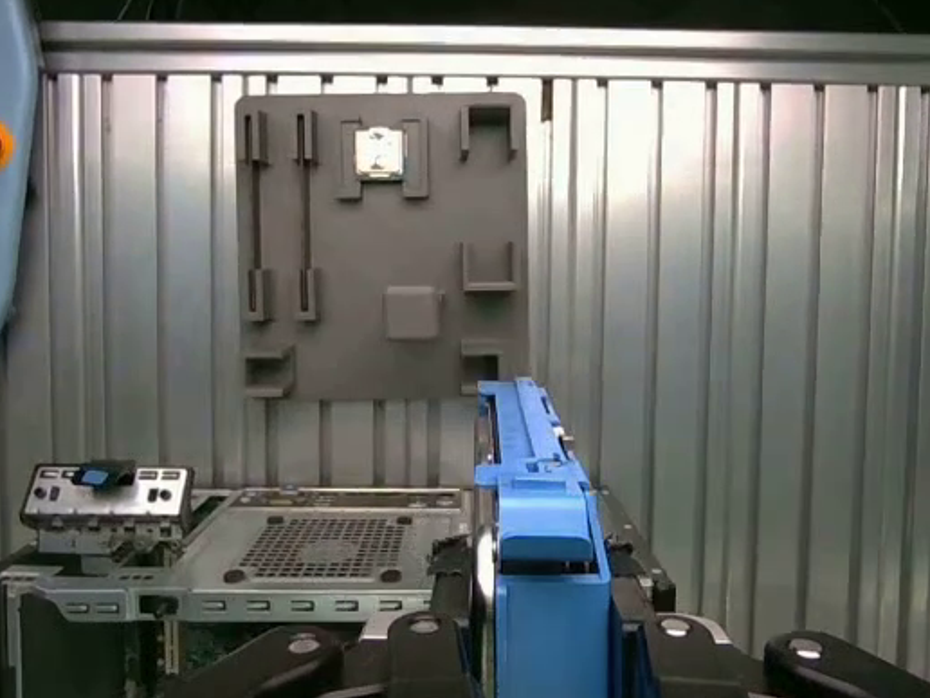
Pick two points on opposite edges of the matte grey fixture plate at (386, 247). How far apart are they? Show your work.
Actual span ≈ 21.7 cm
Edge pixels: (381, 94), (384, 398)
Span in pixels = √((384 − 381)² + (398 − 94)²) = 304 px
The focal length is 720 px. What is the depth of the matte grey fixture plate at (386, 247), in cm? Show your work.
Depth = focal length × actual span / span in pixels = 720 × 21.7 / 304 = 51.4 cm
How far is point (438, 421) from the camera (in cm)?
52.3
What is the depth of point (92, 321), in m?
0.517
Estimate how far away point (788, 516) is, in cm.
52.8
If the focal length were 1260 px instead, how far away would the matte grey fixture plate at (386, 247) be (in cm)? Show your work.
Depth = focal length × actual span / span in pixels = 1260 × 21.7 / 304 = 89.9 cm
